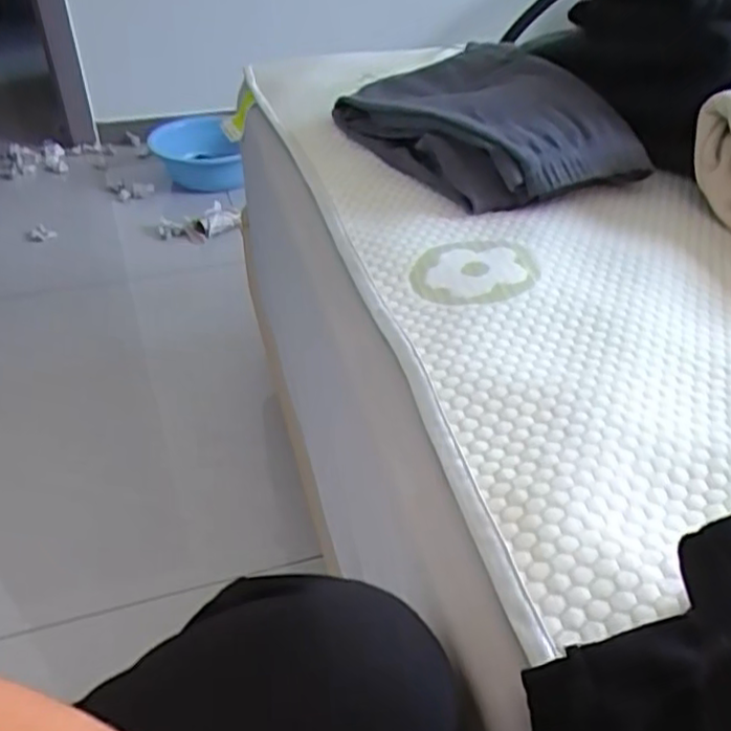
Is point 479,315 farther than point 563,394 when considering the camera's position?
Yes

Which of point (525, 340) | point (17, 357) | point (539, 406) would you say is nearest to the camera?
point (539, 406)

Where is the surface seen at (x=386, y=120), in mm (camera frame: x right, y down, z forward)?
(22, -253, 719)

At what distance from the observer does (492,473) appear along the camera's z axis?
397mm

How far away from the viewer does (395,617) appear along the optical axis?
31.6 cm

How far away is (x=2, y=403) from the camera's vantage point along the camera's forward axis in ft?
4.83

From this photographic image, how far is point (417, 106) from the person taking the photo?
0.69 meters

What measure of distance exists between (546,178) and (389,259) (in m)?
0.16

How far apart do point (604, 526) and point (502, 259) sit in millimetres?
256

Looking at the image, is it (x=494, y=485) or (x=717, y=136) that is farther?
(x=717, y=136)

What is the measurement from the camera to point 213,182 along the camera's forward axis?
2046 mm

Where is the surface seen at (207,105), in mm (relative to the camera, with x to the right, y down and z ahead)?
(-409, -675, 1806)

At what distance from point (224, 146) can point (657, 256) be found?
4.697ft

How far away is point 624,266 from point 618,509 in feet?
0.82

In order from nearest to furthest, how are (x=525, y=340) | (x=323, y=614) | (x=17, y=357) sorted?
1. (x=323, y=614)
2. (x=525, y=340)
3. (x=17, y=357)

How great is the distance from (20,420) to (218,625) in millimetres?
1342

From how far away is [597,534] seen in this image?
361mm

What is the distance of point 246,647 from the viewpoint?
1.054 ft

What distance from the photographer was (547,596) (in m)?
0.34

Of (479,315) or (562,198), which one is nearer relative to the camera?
(479,315)

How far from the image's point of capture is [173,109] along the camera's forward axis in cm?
205.8

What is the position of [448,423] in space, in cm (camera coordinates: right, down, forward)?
(5.1, 3.6, 42.8)

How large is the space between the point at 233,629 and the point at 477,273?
32.9 cm
